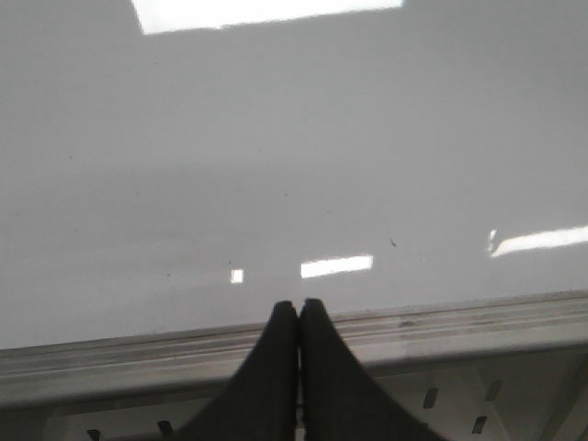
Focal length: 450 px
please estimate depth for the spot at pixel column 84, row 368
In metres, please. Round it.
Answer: Close to 0.16 m.
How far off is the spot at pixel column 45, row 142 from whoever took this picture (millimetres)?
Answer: Approximately 173 mm.
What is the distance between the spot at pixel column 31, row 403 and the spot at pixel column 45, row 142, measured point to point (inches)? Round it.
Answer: Best guess: 4 in.
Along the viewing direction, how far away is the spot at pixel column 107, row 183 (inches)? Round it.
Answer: 7 in from the camera.
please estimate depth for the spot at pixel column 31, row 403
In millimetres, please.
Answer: 160 mm or so.
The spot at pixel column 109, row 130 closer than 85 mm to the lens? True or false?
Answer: False.
